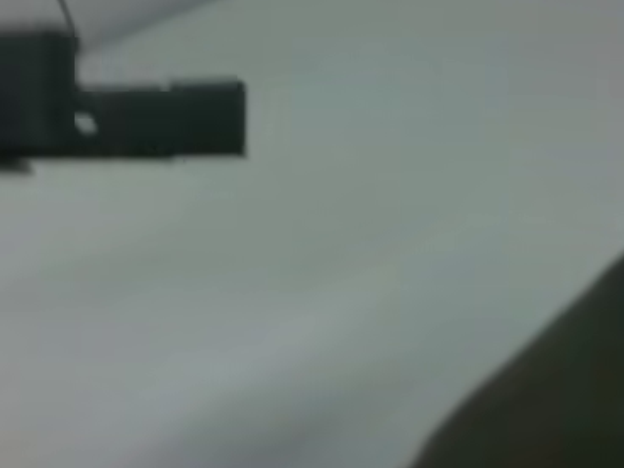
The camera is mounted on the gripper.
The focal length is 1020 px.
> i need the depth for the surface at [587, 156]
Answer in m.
I'd say 0.460 m.
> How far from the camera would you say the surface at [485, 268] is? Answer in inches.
Roughly 16.1 in from the viewpoint.
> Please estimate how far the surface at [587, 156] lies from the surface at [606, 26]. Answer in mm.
approx 144 mm
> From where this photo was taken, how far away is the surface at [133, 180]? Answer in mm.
Maybe 557 mm.
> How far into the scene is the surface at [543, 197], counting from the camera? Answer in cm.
That's 44.2 cm.
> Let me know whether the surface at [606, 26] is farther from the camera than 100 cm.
No.
